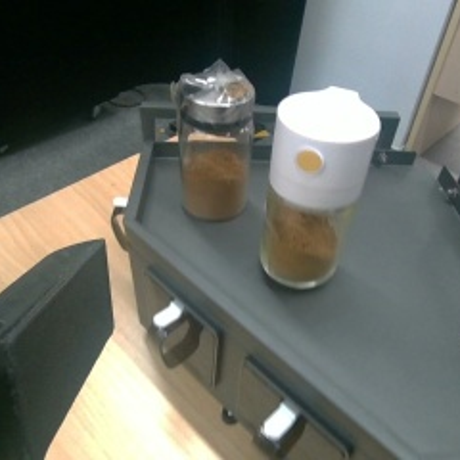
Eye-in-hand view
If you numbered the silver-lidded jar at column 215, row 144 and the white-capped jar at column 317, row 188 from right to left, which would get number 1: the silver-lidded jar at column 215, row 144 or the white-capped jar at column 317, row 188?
The white-capped jar.
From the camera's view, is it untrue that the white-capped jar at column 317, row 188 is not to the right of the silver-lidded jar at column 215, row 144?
Yes.
